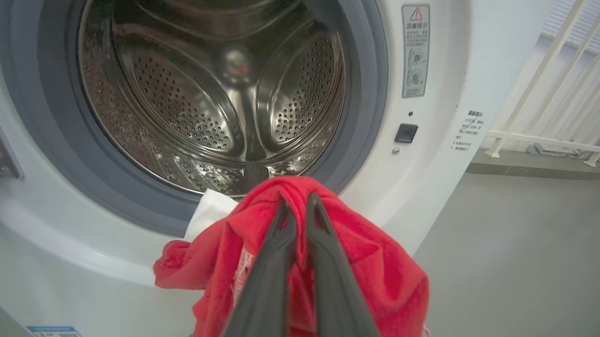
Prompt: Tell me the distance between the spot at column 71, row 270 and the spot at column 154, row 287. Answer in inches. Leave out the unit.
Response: 3.9

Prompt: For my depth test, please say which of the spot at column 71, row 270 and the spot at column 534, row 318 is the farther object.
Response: spot at column 534, row 318

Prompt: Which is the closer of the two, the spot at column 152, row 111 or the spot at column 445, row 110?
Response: spot at column 445, row 110

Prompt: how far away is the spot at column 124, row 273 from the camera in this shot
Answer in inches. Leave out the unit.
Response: 11.5

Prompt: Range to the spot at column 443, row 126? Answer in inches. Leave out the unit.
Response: 10.2

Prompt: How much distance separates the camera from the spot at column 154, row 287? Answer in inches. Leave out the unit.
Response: 12.2

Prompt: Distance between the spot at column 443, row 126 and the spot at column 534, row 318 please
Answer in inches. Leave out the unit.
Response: 30.9

